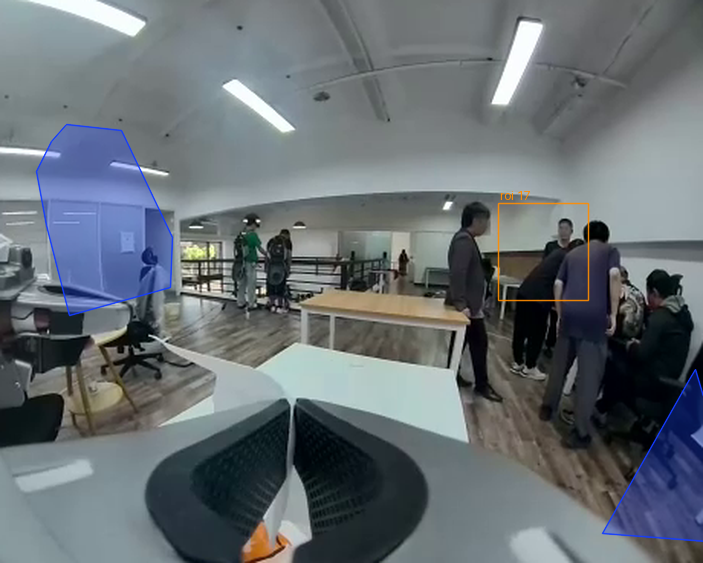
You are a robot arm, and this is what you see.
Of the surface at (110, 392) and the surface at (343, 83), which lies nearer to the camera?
the surface at (110, 392)
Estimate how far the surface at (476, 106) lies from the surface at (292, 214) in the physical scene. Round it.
4.0 m
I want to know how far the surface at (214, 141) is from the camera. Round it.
3.5 m
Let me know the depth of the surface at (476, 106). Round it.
2.5 m
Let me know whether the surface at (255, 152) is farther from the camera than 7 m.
no
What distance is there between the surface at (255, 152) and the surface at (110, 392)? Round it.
4.1 m
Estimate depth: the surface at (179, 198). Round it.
4.2 m
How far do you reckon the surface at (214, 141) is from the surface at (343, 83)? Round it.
2.7 m
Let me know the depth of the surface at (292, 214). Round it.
5.0 m
